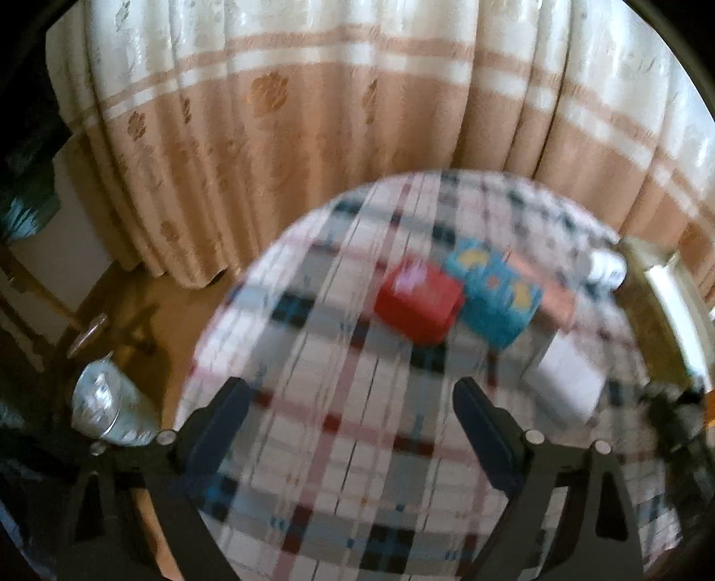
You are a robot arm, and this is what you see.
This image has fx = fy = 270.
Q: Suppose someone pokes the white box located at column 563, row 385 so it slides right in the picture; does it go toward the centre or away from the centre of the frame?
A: away from the centre
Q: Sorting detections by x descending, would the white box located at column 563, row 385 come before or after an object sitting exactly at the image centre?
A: before
